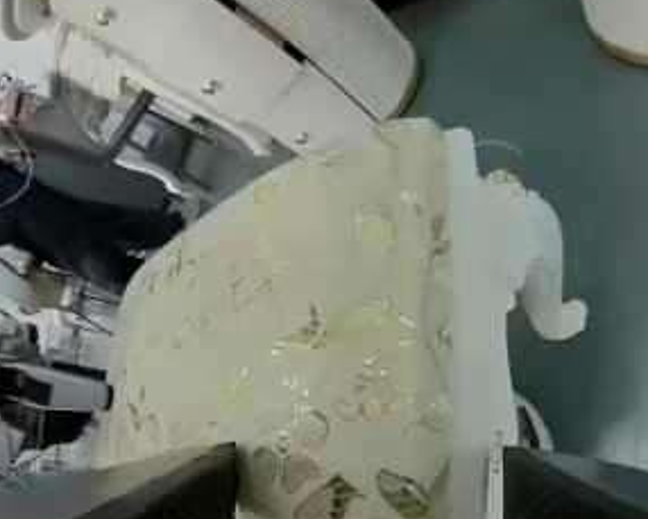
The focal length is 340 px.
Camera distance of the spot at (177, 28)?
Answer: About 50.2 cm.
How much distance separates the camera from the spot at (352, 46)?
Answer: About 61.2 cm.
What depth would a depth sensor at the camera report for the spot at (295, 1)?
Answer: About 52.9 cm.
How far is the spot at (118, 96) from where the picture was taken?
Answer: About 102.9 cm.
